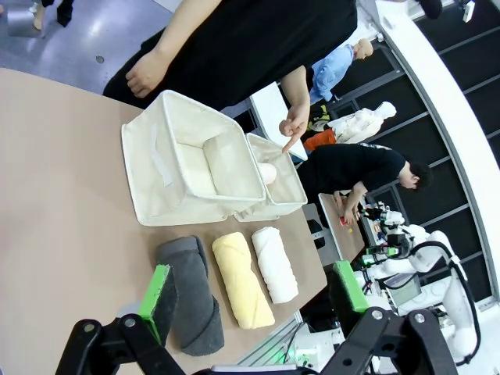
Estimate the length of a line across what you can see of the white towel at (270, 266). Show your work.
Real span ≈ 8.1 cm
Edges: (260, 270), (288, 260)
Span in pixels = √((288 − 260)² + (270 − 260)²) = 30 px
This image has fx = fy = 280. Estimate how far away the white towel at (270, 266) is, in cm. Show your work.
Depth = focal length × real span / span in pixels = 280 × 8.1 / 30 = 75.6 cm
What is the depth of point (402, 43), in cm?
435.0
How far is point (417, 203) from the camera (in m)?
4.053
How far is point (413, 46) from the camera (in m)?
4.255
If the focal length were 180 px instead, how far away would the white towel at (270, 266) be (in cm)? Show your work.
Depth = focal length × real span / span in pixels = 180 × 8.1 / 30 = 48.6 cm
